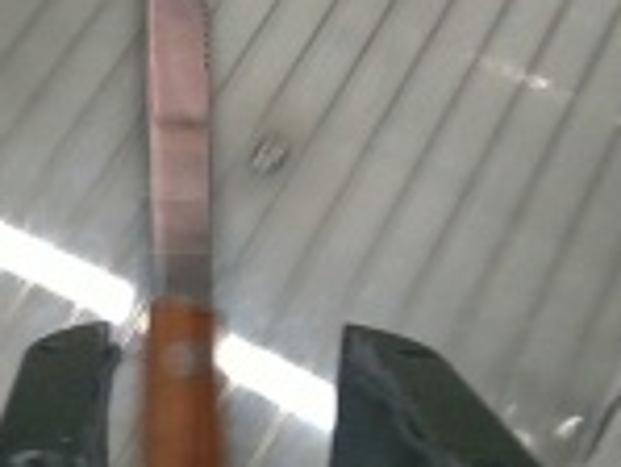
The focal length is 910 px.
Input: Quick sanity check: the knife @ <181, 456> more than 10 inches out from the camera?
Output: Nope
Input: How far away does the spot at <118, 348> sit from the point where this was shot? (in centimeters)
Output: 15.9
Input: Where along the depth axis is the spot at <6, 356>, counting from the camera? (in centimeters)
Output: 15.4
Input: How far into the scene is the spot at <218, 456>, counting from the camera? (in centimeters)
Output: 15.0
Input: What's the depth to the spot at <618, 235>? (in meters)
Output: 0.185
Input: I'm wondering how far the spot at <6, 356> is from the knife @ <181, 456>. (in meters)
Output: 0.037
